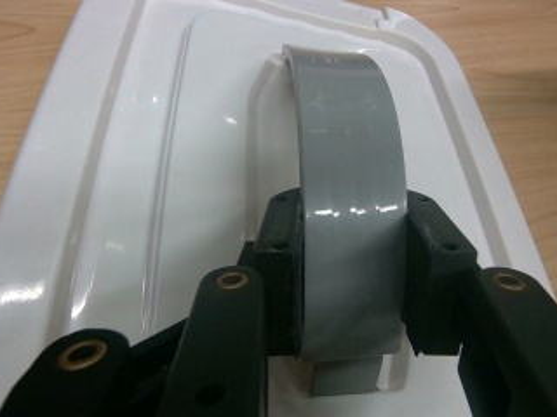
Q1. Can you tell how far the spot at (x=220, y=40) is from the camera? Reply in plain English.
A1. 7.6 in from the camera.

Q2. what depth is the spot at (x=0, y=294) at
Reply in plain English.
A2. The spot at (x=0, y=294) sits about 4.0 in away.

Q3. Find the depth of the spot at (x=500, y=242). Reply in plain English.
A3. Close to 6.3 in.

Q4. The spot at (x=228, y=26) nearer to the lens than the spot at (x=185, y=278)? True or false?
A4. false

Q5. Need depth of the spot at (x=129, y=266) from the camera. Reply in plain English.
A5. Roughly 4.7 in from the viewpoint.

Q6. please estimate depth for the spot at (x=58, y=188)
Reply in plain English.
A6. Its depth is about 4.9 in.

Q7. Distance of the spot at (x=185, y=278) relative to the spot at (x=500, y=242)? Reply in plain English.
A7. Close to 5.3 in.

